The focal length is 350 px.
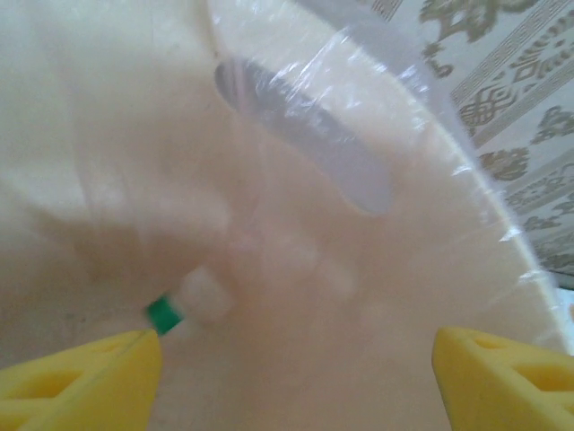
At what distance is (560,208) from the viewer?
39.6cm

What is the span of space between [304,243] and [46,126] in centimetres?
13.3

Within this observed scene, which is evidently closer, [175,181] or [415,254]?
[415,254]

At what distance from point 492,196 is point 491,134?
233 millimetres

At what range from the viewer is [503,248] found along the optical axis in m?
0.102

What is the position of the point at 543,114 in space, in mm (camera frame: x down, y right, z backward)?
(-80, 201, -273)

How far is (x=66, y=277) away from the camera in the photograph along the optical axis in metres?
0.253

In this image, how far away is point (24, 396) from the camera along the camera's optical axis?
66 millimetres

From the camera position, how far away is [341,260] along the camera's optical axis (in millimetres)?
168

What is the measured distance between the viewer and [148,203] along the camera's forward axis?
21.5 cm

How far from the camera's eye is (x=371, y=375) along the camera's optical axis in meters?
0.164

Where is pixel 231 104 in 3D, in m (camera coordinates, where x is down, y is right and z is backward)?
(-0.047, -0.024, -0.146)

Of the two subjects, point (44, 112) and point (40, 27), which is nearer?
point (40, 27)

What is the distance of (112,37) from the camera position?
12.5 centimetres

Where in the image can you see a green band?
[162,315]

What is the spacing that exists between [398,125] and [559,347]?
3.06 inches

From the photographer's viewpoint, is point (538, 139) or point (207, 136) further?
point (538, 139)
